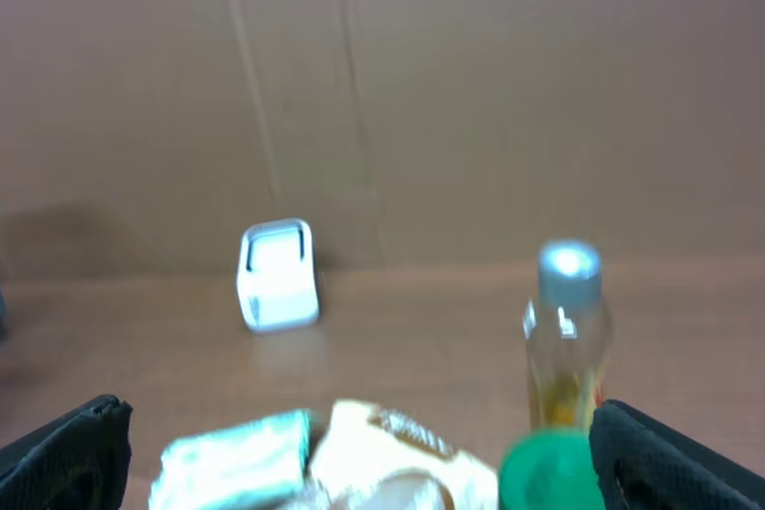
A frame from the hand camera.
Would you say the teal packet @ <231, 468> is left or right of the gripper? Left.
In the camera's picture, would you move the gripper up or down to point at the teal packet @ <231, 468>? Down, in its own frame.
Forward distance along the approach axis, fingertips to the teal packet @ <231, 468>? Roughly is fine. Around 156 mm to go.
